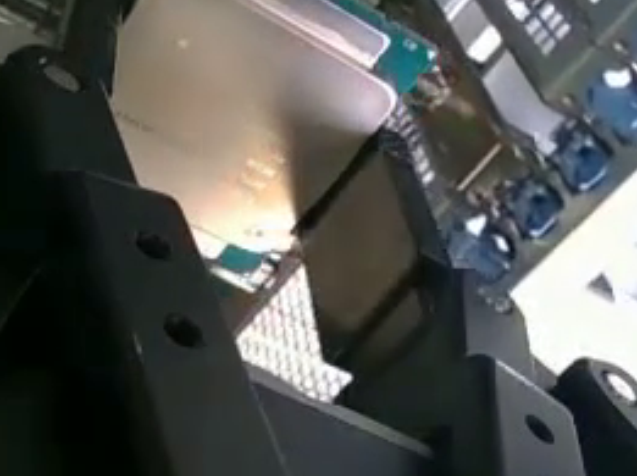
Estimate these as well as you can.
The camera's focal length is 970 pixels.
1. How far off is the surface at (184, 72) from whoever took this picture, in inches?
Roughly 5 in.
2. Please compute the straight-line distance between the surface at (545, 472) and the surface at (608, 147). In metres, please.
Roughly 0.20 m.
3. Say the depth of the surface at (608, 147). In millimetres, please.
Roughly 281 mm.
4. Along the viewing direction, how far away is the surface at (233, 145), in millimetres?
Roughly 145 mm.
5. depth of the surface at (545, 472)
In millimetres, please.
Roughly 92 mm.
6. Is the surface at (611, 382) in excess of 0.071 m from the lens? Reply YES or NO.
YES.
